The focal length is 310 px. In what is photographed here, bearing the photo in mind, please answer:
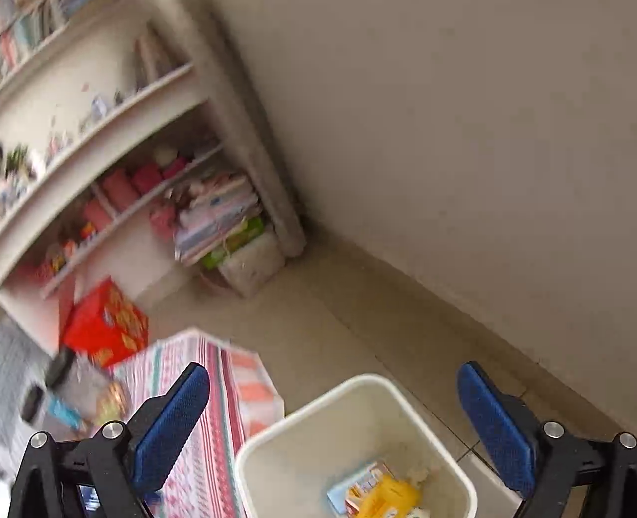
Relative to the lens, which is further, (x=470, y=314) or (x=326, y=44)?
(x=470, y=314)

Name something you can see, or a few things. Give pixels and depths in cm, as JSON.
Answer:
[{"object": "yellow snack wrapper", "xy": [380, 509], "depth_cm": 32.3}, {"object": "white waste bin", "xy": [355, 494], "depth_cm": 39.0}]

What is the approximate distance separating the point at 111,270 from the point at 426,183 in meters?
1.310

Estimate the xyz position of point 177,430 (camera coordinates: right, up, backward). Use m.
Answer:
(-0.045, -0.052, -0.077)

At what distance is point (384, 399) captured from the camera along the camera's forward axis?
328 millimetres

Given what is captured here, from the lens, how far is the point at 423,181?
458 mm

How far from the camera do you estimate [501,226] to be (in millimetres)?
352

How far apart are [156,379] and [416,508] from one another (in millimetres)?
490

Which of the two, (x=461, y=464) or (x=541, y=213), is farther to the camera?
(x=461, y=464)

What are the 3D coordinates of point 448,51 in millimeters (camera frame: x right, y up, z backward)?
(141, 239, -264)

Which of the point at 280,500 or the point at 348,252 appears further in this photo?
the point at 348,252

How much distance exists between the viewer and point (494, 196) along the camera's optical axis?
0.338m

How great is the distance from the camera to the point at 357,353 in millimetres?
684

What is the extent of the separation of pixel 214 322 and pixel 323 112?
763 millimetres

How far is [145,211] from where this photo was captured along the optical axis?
115.0 cm

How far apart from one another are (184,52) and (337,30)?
0.547 metres

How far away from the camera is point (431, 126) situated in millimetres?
369

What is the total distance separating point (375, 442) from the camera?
409 mm
